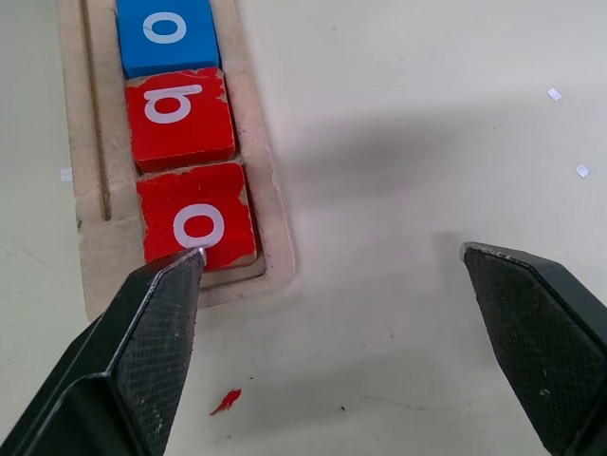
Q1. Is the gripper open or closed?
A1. The gripper is open, with a wide gap between its two fingers.

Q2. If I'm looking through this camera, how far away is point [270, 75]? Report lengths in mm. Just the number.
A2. 142

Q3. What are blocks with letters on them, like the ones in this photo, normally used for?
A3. They are normally used for learning letters and spelling words.

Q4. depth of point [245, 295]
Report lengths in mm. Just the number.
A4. 114

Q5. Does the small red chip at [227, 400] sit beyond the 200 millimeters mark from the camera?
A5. nope

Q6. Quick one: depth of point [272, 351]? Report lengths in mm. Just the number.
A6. 113

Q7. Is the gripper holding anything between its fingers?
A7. No, there is nothing held between the gripper's fingers.

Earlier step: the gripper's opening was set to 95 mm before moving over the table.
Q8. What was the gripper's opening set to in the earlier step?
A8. 95 mm

